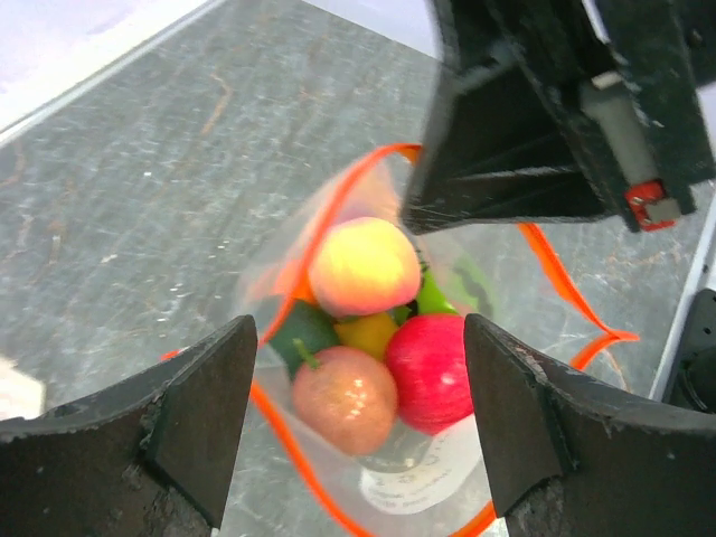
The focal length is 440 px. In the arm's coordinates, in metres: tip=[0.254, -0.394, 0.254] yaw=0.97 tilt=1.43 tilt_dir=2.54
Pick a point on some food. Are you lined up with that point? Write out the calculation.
Food: pixel (364, 266)
Where the gripper would land, going straight down: (354, 400)
Offset right in the picture ≈ 0.005 m
Offset up in the picture ≈ 0.085 m
Picture right, in the arm's axes = (cos(yaw), sin(yaw)) = (cos(0.97), sin(0.97)) = (0.565, 0.825)
Picture up, in the arm's axes = (-sin(yaw), cos(yaw)) = (-0.825, 0.565)
Move = offset right × picture right + offset up × picture up = 0.005 × (0.565, 0.825) + 0.085 × (-0.825, 0.565) = (-0.067, 0.052) m
Goal = tip + move = (0.254, -0.394) + (-0.067, 0.052) = (0.187, -0.342) m
Distance to move = √((-0.067)² + 0.052²) = 0.085 m
Lined up (within 0.02 m)? 0.085 ≥ 0.02, so no
